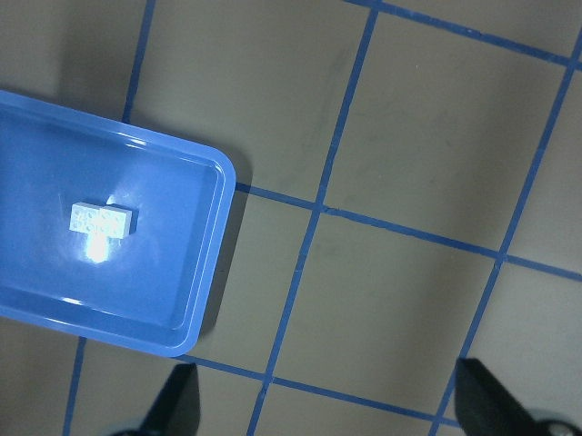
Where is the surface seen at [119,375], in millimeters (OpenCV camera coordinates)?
(-229, 209, 558)

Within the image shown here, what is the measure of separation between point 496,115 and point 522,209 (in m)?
0.118

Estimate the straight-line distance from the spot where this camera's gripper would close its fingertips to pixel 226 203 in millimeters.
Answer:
343

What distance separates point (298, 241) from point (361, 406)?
0.795 ft

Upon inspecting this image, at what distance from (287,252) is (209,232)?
0.099 metres

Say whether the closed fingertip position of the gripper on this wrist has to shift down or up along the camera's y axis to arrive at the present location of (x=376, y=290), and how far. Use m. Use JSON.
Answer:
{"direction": "down", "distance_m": 0.033}

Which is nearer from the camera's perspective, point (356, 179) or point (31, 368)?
point (356, 179)

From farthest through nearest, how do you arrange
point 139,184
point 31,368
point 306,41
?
1. point 31,368
2. point 139,184
3. point 306,41

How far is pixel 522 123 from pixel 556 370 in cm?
32.7

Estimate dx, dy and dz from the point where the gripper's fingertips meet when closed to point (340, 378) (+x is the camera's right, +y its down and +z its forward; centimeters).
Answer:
(5.1, 15.4, 39.6)

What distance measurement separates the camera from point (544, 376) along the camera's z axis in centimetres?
55.5

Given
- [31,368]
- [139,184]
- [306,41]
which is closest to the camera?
[306,41]

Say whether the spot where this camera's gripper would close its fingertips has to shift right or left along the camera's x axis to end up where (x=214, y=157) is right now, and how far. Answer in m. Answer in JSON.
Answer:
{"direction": "left", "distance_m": 0.100}

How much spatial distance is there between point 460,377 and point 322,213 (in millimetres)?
380

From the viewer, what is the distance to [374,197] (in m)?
0.511

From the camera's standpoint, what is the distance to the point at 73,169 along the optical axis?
508 millimetres

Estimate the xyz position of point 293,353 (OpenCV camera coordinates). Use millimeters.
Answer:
(0, 177, 551)

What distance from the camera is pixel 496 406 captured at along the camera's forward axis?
0.115 meters

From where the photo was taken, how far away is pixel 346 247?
523 mm

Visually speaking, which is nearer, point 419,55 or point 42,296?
point 419,55

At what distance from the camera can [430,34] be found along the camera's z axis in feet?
1.560

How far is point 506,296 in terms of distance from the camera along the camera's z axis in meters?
0.534

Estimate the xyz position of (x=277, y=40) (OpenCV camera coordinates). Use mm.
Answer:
(-17, -201, 478)

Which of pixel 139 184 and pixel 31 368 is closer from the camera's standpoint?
pixel 139 184

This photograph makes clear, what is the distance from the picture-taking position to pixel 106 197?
514 mm

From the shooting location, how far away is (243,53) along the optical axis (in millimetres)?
481

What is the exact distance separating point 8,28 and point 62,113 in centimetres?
12.3
